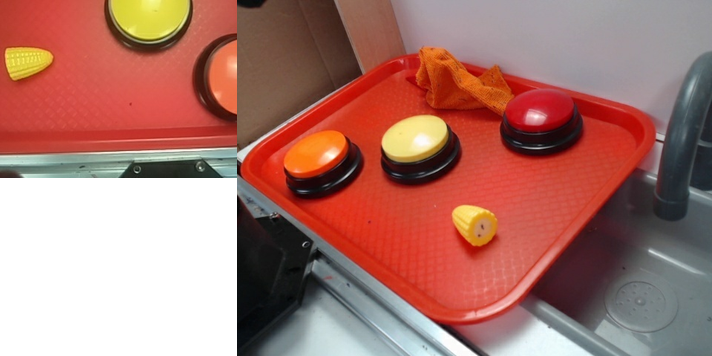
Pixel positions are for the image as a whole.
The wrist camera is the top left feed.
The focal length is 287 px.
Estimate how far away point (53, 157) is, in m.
0.288
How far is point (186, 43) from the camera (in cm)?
29.3
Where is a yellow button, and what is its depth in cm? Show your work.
Position in the image: (148, 3)
Opposite edges: (105, 7), (191, 7)
Apparent size = 191 − 105 = 86 px
Real size ≈ 8.0 cm
Distance from the camera = focal length × real size ÷ apparent size = 287 × 8.0 ÷ 86 = 26.7 cm
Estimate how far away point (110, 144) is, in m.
0.277
